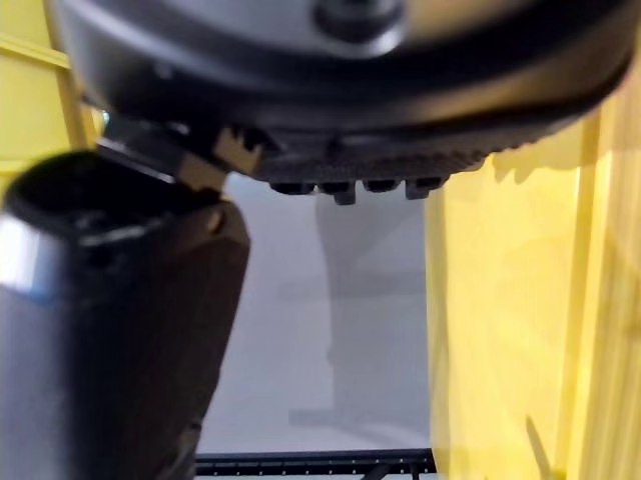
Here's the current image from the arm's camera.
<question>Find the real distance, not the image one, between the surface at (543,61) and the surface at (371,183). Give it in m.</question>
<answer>0.063 m</answer>
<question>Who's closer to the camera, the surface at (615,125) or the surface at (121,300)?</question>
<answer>the surface at (121,300)</answer>
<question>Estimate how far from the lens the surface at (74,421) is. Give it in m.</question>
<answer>0.044 m</answer>
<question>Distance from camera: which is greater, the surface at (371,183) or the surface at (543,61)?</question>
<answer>the surface at (371,183)</answer>
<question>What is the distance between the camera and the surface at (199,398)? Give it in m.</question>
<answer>0.065 m</answer>
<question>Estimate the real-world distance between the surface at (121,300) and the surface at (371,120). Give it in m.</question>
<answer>0.048 m</answer>
